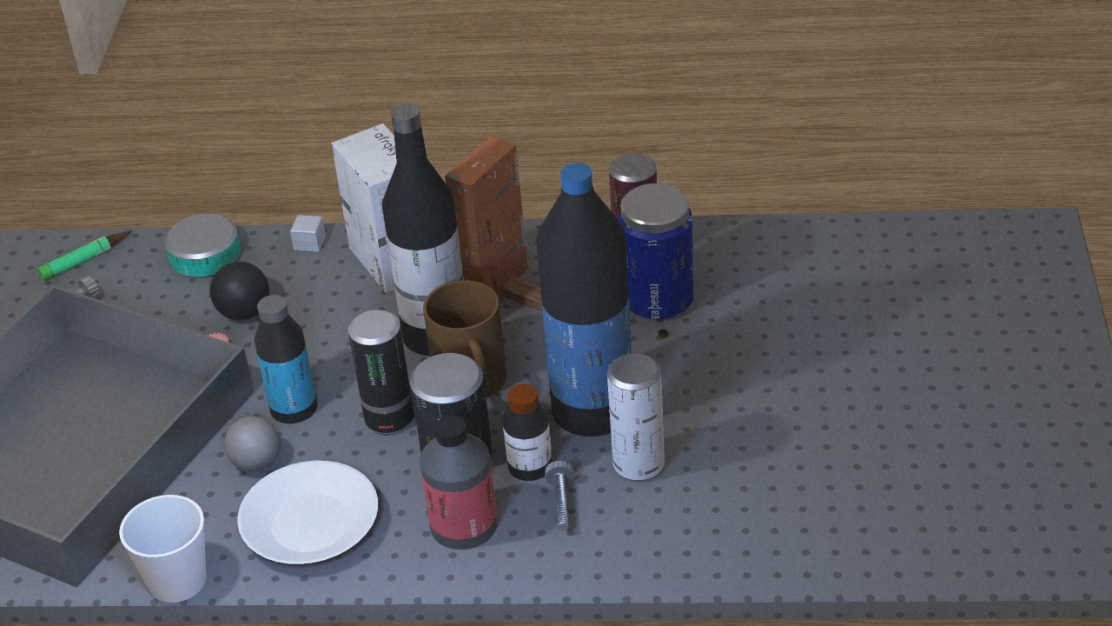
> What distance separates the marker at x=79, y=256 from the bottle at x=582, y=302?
0.71 m.
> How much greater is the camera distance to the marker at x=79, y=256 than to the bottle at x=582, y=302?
0.39 m.
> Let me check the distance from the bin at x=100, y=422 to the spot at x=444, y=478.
0.45 m.
